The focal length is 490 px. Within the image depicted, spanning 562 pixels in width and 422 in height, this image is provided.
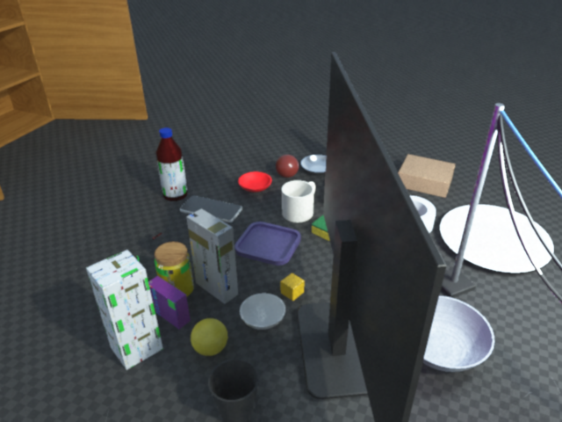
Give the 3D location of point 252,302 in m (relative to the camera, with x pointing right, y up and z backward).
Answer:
(-0.058, -0.188, -1.018)

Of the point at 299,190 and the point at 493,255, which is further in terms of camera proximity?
the point at 299,190

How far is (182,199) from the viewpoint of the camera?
135.6 centimetres

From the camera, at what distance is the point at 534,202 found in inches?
52.40

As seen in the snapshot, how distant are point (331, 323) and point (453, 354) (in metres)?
0.242

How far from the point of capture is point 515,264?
1111 mm

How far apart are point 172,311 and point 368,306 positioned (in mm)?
424

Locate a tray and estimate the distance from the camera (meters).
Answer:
(268, 243), 1.194 meters

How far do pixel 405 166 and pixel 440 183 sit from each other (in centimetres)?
11.6

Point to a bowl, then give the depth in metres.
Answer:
[255,181], 1.422 metres

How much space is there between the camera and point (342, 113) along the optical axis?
0.839 meters

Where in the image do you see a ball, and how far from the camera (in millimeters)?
[209,337], 890 millimeters

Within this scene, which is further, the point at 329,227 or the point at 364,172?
the point at 329,227

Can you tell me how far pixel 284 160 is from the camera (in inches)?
55.31

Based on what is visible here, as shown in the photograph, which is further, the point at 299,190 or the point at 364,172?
the point at 299,190

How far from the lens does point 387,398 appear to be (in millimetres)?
623

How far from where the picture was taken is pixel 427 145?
5.278 ft

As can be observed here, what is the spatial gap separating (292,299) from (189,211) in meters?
0.413

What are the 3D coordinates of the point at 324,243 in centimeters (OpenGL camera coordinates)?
(10.6, -8.0, -119.4)

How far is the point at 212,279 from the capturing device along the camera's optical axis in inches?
40.29
